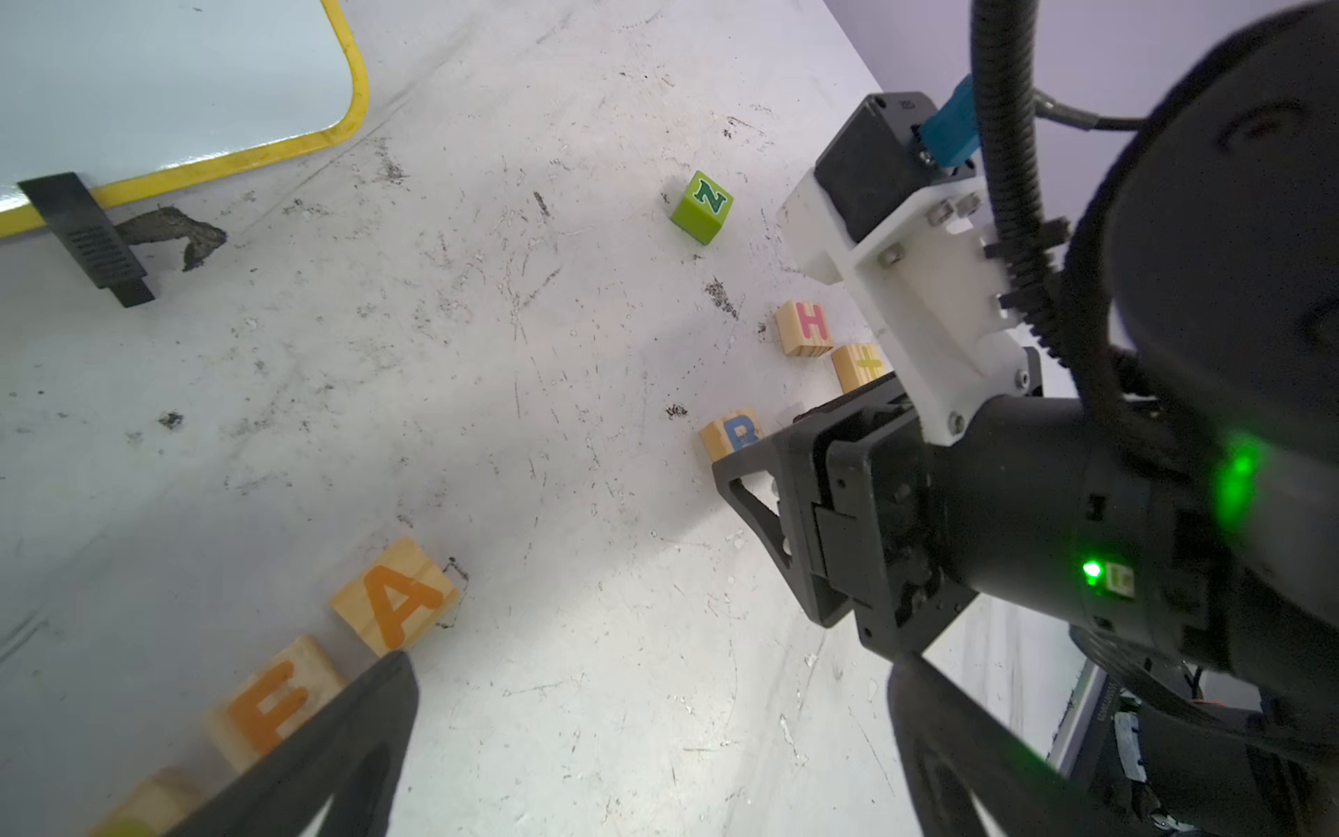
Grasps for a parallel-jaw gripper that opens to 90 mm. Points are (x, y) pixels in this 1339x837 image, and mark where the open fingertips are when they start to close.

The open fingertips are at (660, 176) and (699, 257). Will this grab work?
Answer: No

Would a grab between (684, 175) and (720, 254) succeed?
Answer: Yes

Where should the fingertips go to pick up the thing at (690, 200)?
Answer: [[665, 190], [729, 239]]

